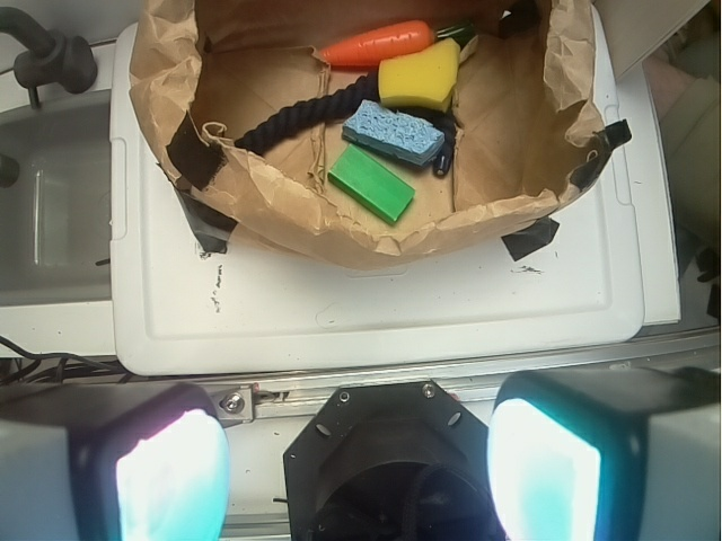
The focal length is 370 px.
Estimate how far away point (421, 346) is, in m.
0.28
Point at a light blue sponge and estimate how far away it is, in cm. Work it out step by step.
Pixel: (407, 138)
Opposite edges: (350, 118), (439, 149)
Apparent size = √((439 − 350)² + (149 − 118)²) = 94 px
Physical size ≈ 6.9 cm
Distance from the camera = focal length × physical size / apparent size = 370 × 6.9 / 94 = 27.2 cm
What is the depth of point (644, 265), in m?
0.28
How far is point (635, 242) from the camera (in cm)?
27.8
